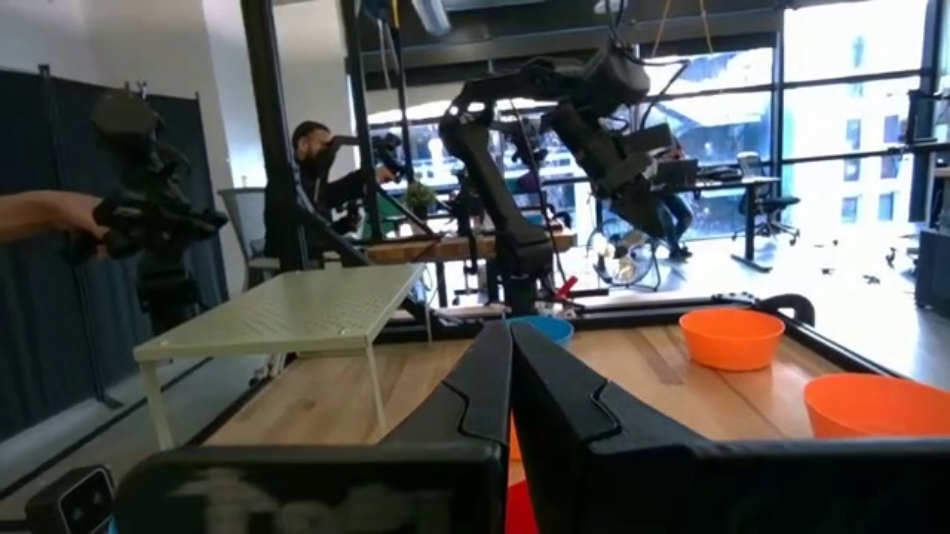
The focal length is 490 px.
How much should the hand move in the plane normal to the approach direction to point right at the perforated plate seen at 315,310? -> Left by 17.4 cm and down by 16.4 cm.
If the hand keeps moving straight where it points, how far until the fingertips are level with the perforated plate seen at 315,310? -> 35.6 cm.
